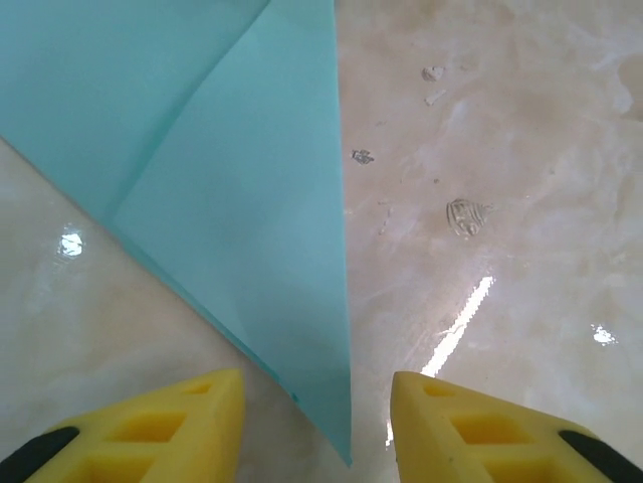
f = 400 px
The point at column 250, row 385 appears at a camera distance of 117 mm.
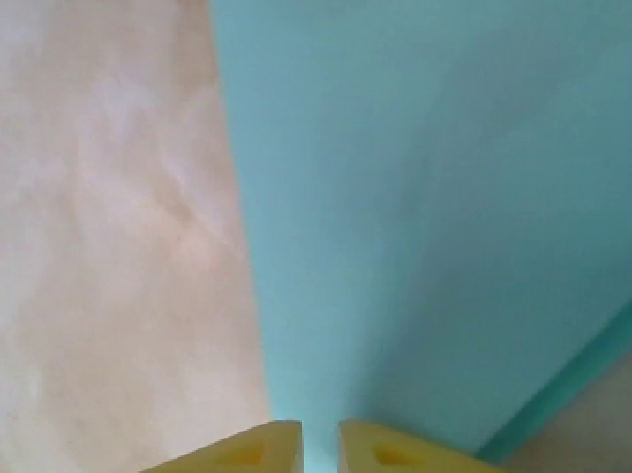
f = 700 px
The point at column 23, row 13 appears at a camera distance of 136 mm.
